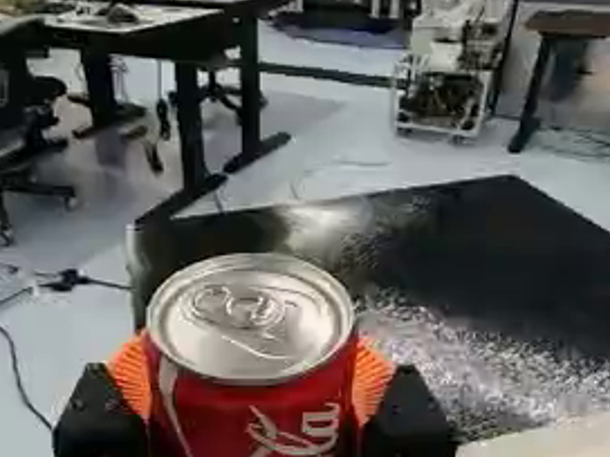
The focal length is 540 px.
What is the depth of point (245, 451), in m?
0.130
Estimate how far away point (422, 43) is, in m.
2.899
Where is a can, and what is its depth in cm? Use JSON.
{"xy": [247, 341], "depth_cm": 12.9}
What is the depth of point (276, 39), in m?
5.535
